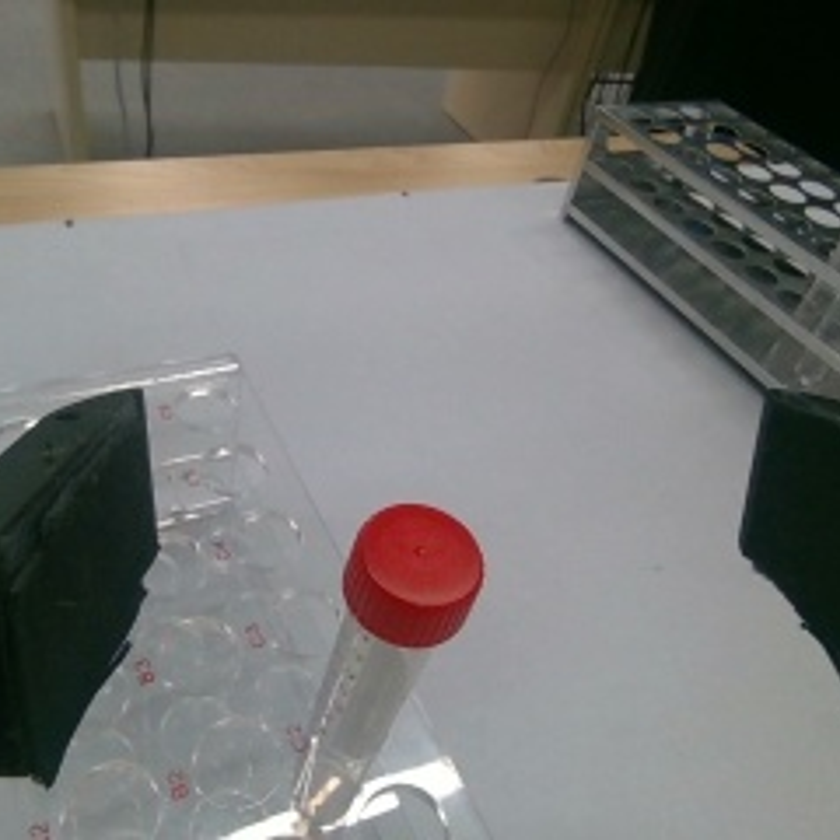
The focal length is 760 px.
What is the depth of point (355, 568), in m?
0.118
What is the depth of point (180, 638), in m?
0.164
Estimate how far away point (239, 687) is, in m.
0.158
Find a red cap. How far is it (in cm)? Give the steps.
Pixel: (414, 568)
Endpoints: (385, 638), (439, 512)
Size in pixels = sqrt((439 - 385)^2 + (638 - 512)^2) = 137 px
Real size ≈ 2.2 cm
Depth = focal length * real size / size in pixels = 760 * 2.2 / 137 = 12.2 cm
